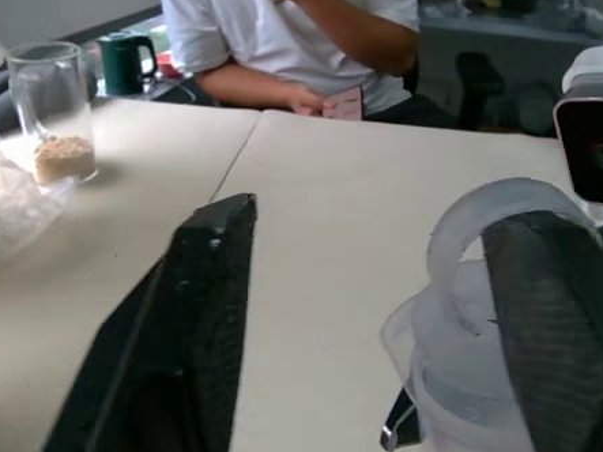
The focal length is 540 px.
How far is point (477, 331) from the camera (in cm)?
11.3
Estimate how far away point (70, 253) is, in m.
0.425
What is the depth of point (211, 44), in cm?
99.8
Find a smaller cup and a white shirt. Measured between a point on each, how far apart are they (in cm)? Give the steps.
Smaller cup: at (48, 71), depth: about 49.8 cm
White shirt: at (221, 12), depth: about 96.2 cm
Gap across the image: about 21.0 cm
Depth gap = 96.2 - 49.8 = 46.4 cm
Total distance = sqrt(gap across the image^2 + depth gap^2) = sqrt(21.0^2 + 46.4^2) = 50.9 cm
